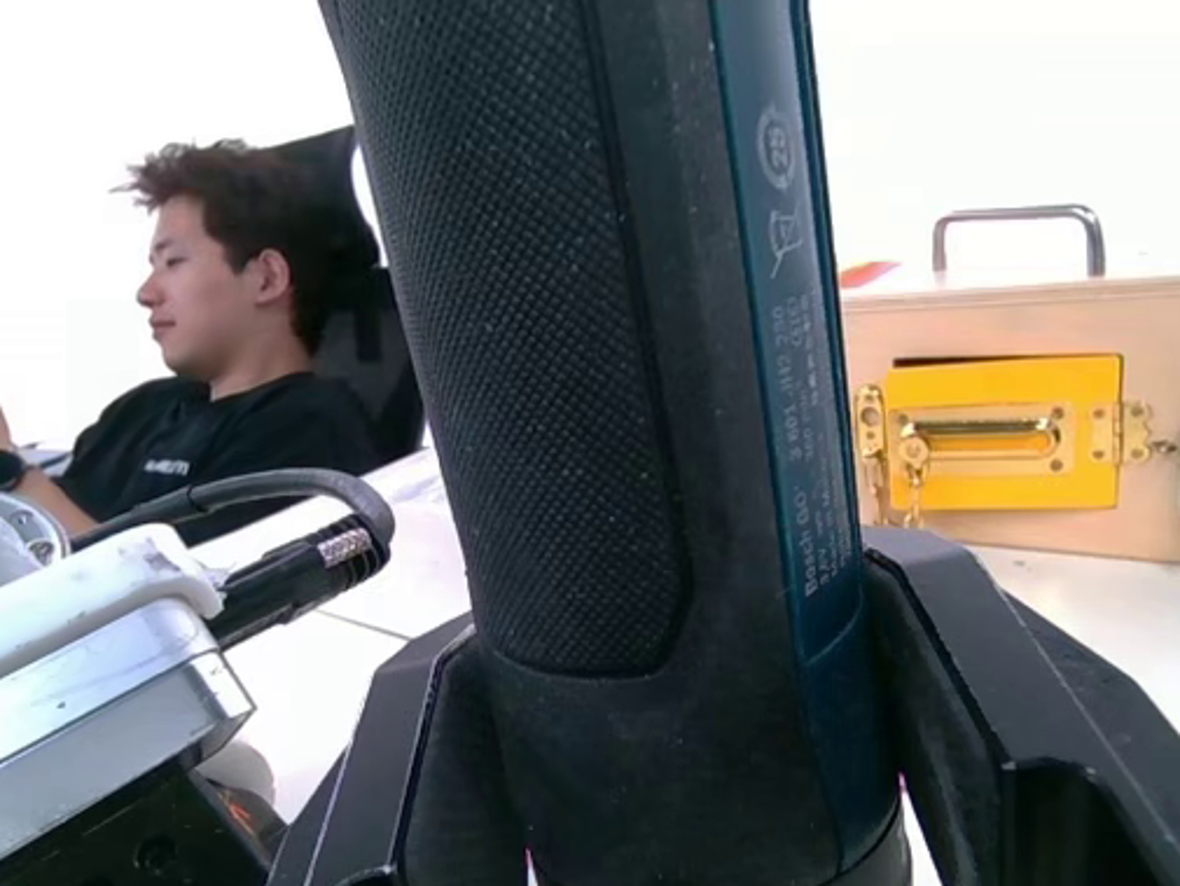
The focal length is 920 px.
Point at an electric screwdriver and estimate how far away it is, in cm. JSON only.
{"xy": [597, 169], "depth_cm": 6.0}
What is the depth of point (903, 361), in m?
0.408
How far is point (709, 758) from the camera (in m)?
0.073
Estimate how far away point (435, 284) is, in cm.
6.7
